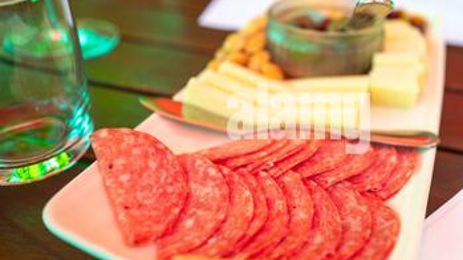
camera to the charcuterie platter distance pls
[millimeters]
About 383 mm.
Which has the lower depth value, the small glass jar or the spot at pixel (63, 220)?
The spot at pixel (63, 220).
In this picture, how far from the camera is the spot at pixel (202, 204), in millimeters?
About 380 mm.
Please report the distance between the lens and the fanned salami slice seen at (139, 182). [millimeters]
About 390 mm.
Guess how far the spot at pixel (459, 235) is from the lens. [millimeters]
About 393 mm.
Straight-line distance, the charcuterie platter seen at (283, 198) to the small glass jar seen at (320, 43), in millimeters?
About 146 mm.
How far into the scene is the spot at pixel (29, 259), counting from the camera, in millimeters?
About 382 mm.
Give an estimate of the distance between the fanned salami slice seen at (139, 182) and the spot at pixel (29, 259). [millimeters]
About 62 mm.
